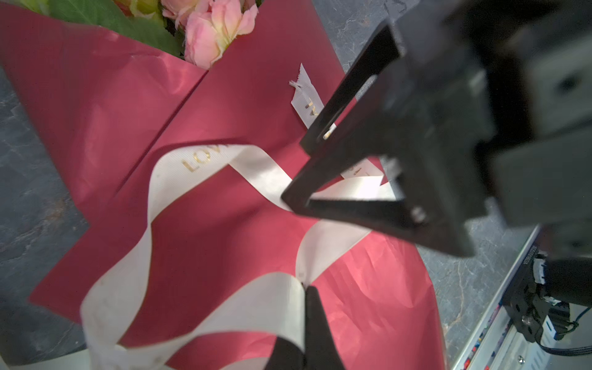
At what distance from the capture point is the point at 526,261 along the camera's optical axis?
1.071 ft

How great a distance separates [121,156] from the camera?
5.37 inches

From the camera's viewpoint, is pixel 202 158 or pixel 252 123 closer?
pixel 202 158

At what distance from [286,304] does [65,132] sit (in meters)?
0.163

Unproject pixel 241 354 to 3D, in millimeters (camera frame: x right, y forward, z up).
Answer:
(-37, 131, -101)

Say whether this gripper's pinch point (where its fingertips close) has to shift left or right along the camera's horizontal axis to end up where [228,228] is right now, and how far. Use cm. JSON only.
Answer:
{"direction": "left", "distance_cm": 4.9}

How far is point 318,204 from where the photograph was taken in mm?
102

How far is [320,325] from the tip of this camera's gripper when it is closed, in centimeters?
2.5

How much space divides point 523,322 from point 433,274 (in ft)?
0.558

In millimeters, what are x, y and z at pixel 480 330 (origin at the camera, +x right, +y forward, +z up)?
(237, 273, -182)

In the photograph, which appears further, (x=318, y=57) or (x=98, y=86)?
(x=318, y=57)

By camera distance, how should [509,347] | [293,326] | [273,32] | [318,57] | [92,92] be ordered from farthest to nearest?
[509,347] → [318,57] → [273,32] → [92,92] → [293,326]

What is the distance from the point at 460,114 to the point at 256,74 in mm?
145

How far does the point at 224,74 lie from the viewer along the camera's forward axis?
14.6cm

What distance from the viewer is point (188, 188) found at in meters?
0.135

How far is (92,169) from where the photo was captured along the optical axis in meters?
0.132

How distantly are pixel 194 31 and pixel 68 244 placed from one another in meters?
0.167

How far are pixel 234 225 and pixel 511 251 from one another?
0.414 meters

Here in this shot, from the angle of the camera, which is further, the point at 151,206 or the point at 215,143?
the point at 215,143

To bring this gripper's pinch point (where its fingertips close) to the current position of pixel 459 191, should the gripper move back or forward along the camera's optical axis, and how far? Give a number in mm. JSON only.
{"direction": "back", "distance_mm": 36}

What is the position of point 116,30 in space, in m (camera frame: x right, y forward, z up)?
(-0.134, 0.151, 0.103)

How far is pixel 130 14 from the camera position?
0.533 feet

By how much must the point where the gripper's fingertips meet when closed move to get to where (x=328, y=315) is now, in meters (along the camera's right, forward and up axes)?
(0.023, 0.066, -0.046)

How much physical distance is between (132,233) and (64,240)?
77mm

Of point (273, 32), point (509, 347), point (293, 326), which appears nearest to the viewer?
point (293, 326)

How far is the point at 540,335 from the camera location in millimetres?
293

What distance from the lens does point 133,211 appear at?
12.4cm
